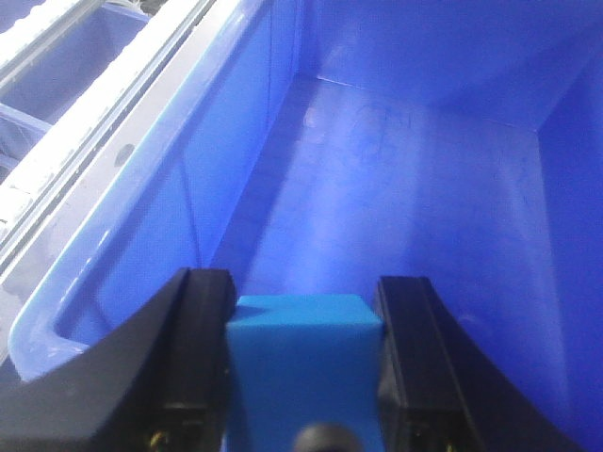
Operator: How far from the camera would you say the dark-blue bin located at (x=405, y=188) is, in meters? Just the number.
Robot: 0.490
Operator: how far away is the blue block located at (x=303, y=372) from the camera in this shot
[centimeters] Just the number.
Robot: 9.8
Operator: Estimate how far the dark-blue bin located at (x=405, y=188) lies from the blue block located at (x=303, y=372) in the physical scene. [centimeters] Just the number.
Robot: 41.4
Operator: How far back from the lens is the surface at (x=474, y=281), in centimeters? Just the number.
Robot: 42.8
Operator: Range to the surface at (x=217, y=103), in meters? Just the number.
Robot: 0.323
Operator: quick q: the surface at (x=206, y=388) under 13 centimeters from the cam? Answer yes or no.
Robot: Yes.
